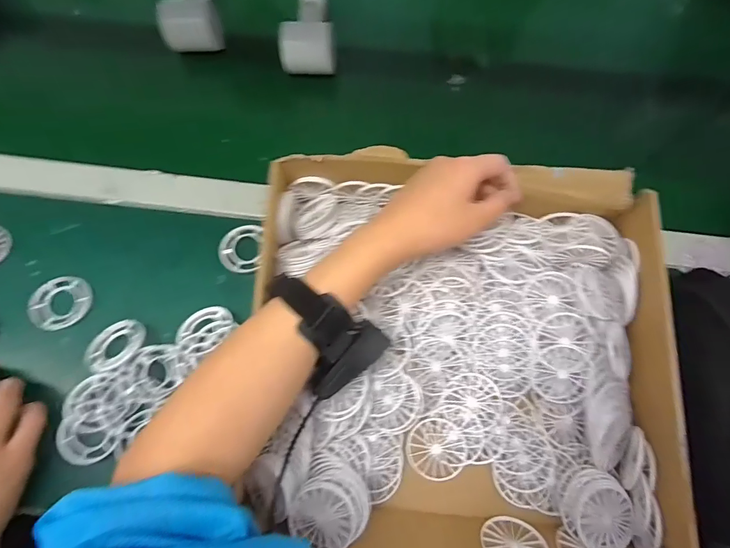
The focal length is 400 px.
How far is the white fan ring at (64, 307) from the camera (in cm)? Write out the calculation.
Endpoints: (27, 302), (92, 302)
Actual size ≈ 6.5 cm
Size in the image = 92 − 27 = 65 px
Distance = focal length × actual size / size in the image = 400 × 6.5 / 65 = 40.0 cm
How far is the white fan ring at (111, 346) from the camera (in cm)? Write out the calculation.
Endpoints: (88, 369), (143, 324)
Actual size ≈ 6.6 cm
Size in the image = √((143 − 88)² + (369 − 324)²) = 71 px
Distance = focal length × actual size / size in the image = 400 × 6.6 / 71 = 37.2 cm
